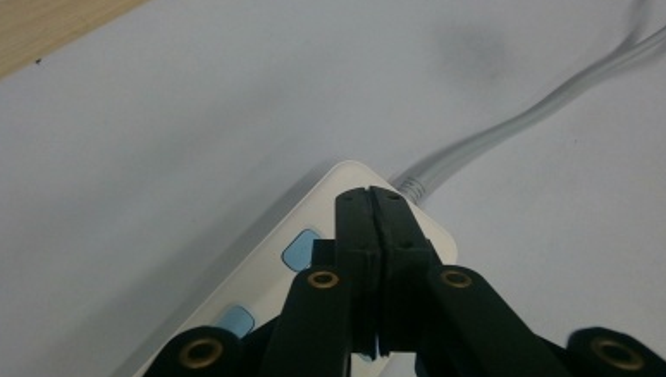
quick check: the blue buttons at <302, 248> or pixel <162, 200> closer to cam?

the blue buttons at <302, 248>

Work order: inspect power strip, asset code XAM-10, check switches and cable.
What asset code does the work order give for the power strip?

The asset code is XAM-10.

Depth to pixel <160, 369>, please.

52 mm

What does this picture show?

It shows a black gripper over a white power strip-like device with blue buttons and a cable, on a light surface.

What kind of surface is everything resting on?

A plain white or light grey surface

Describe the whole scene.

A black gripper with its fingers together reaches over a white device that looks like a power strip with light blue buttons. A pale cable runs from the end of the device toward the upper right. The surface beneath is plain and light, with a bit of wood-coloured material in the top left corner.

